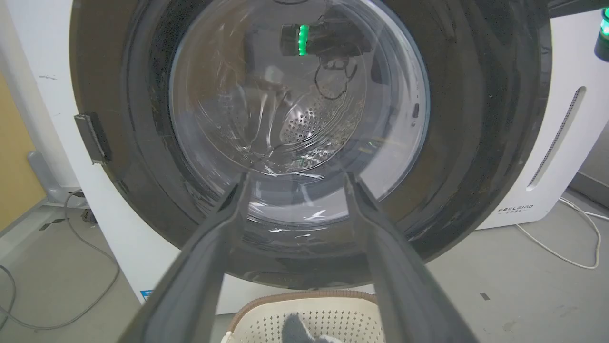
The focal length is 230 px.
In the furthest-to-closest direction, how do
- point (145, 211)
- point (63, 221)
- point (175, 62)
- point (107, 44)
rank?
1. point (63, 221)
2. point (145, 211)
3. point (175, 62)
4. point (107, 44)

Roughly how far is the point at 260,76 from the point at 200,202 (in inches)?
7.85

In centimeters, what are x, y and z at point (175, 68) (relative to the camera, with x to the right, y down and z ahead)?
(-15.2, -11.8, 27.7)

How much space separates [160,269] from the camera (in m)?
0.417

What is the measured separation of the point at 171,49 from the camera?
0.261 m

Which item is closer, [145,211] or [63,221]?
[145,211]

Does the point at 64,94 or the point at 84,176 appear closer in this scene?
the point at 64,94

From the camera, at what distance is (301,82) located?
1.109 ft

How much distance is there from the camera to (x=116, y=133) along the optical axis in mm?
271

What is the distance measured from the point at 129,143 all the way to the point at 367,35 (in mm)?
333

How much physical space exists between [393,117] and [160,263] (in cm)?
47.0

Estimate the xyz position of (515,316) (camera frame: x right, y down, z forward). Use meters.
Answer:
(0.528, 0.372, 0.537)

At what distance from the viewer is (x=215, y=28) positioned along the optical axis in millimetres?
274

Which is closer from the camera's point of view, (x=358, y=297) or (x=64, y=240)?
(x=358, y=297)

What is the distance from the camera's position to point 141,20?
225 millimetres

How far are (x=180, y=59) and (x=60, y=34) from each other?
0.124 metres

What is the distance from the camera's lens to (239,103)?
338 mm

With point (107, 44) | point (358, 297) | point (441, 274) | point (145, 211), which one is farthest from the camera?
point (441, 274)

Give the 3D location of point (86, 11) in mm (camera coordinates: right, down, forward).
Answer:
(-205, -147, 208)

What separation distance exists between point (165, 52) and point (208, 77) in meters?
0.057

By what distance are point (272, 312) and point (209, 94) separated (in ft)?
1.304

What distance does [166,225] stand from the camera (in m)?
0.330

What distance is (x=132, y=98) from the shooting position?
26.1 cm
